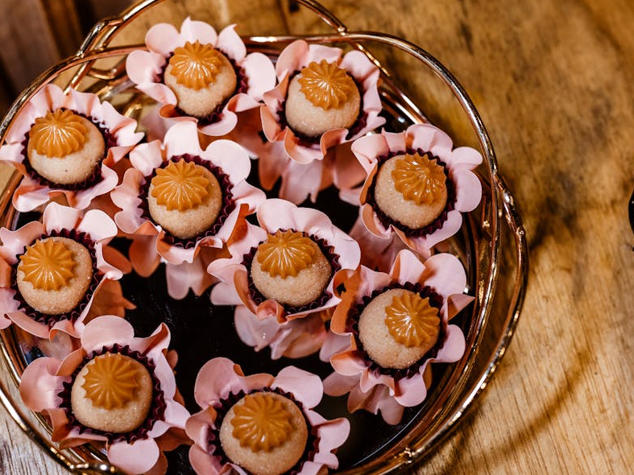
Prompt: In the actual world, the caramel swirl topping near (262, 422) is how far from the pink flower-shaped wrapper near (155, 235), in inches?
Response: About 3.8 inches

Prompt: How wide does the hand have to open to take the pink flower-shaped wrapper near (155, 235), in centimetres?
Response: About 7.4 centimetres

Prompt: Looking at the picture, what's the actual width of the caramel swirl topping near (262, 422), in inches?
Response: About 0.9 inches

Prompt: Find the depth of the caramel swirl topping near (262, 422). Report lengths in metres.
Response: About 0.355 metres

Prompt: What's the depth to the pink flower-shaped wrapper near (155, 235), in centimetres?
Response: About 39.9 centimetres

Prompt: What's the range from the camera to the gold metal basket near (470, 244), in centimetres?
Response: About 40.0 centimetres

